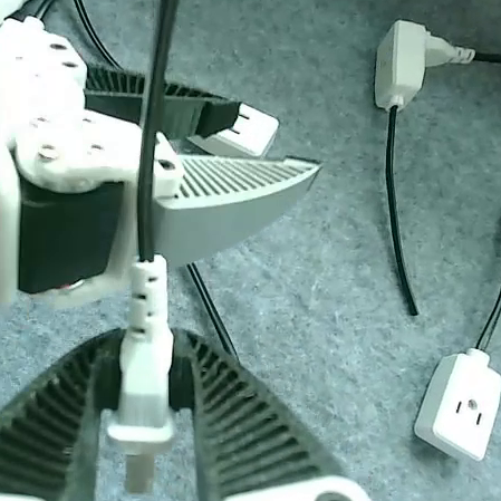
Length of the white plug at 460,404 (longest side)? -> Estimated 5.7 centimeters.
